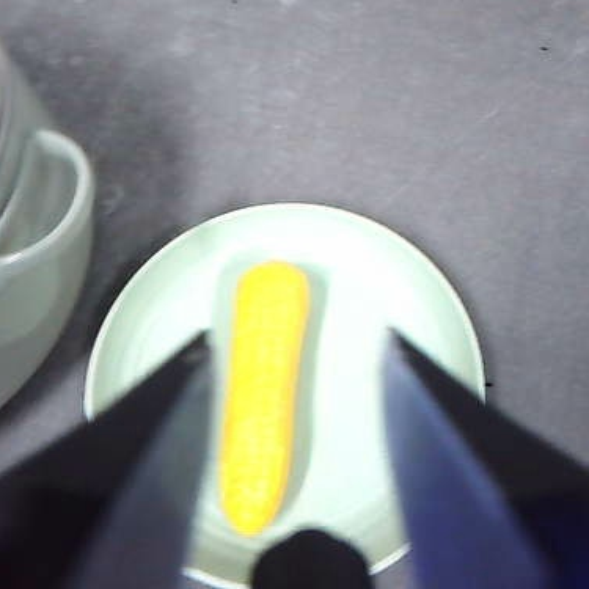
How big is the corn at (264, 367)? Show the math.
Actual span ≈ 13.1 cm
Edge pixels: (246, 535), (276, 263)
Apparent span = √((276 - 246)² + (535 - 263)²) = 274 px
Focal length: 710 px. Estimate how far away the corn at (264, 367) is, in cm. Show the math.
Depth = focal length · actual span / apparent span = 710 · 13.1 / 274 = 33.9 cm
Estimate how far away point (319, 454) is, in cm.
35.9
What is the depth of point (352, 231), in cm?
40.4
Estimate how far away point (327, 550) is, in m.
0.33
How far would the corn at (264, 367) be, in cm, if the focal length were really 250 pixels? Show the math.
Depth = focal length · actual span / apparent span = 250 · 13.1 / 274 = 12.0 cm
